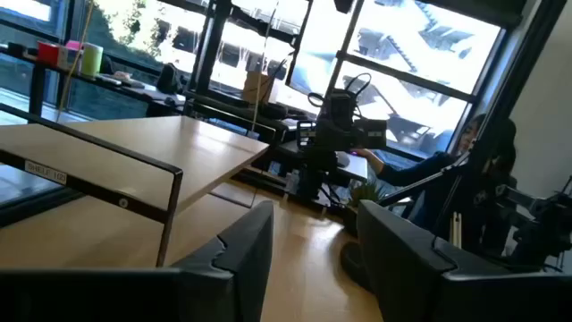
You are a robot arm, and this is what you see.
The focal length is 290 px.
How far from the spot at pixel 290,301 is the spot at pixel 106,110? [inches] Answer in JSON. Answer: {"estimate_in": 125.5}
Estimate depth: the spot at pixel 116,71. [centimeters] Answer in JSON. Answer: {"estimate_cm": 234.5}
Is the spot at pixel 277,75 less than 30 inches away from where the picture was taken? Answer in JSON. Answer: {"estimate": false}
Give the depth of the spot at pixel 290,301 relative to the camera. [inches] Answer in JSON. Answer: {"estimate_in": 15.5}
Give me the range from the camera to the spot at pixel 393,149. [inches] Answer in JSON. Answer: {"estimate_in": 111.6}
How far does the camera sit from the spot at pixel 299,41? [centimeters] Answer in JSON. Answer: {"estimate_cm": 94.8}
